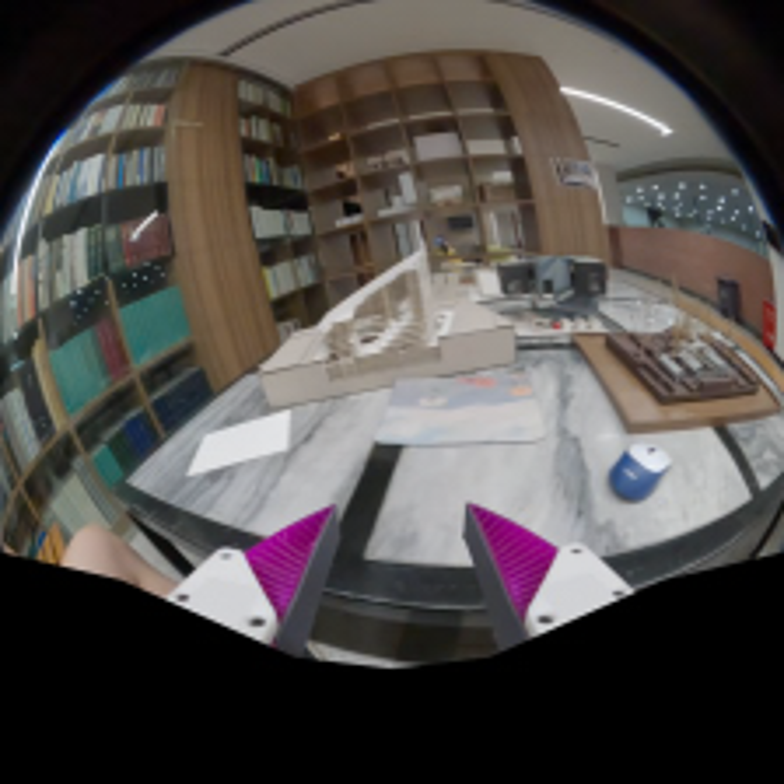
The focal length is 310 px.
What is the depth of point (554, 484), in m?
0.314
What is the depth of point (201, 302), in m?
1.423
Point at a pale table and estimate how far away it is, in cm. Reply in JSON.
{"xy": [404, 491], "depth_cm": 35.9}
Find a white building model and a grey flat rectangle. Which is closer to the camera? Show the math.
White building model: at (393, 334), depth ≈ 61.0 cm
Grey flat rectangle: at (456, 421), depth ≈ 47.2 cm
Comparison: 47.2 < 61.0
Closer: grey flat rectangle
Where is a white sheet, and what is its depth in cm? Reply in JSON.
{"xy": [257, 442], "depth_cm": 51.5}
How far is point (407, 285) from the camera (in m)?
0.566
